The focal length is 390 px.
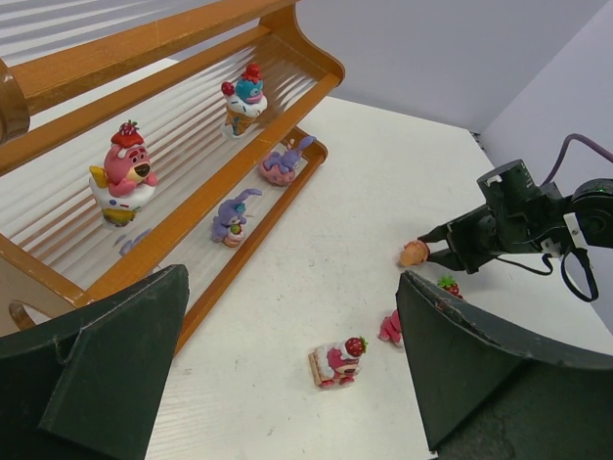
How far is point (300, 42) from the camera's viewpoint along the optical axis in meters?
0.562

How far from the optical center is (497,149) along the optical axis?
1.067 metres

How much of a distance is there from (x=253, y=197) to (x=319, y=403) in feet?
0.982

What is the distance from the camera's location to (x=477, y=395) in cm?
7.9

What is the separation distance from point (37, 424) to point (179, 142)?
0.326m

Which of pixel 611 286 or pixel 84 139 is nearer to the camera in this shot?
pixel 84 139

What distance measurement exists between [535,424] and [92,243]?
0.912ft

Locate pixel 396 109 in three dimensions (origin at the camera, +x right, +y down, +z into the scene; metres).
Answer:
(0.227, -0.305, 0.972)

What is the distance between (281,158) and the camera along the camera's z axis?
23.39 inches

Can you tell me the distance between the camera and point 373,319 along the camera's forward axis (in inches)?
20.92

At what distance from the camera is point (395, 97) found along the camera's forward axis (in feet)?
3.079

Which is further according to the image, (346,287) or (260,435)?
(346,287)

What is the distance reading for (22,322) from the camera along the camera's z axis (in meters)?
0.297

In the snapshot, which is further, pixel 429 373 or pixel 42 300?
pixel 42 300

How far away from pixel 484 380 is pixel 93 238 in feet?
0.881

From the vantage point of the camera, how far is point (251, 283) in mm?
485

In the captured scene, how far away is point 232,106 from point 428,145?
67.3 centimetres

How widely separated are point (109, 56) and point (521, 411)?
204mm

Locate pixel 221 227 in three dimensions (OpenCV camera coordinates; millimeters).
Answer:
(-107, -3, 482)

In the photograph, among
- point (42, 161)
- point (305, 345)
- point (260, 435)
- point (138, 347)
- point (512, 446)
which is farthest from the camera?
point (305, 345)

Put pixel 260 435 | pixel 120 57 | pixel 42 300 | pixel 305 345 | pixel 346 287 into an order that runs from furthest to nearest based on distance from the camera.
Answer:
pixel 346 287, pixel 305 345, pixel 260 435, pixel 42 300, pixel 120 57

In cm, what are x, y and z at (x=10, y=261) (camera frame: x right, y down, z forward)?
(-17.5, 1.9, 22.3)

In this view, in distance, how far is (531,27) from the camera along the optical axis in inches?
33.98
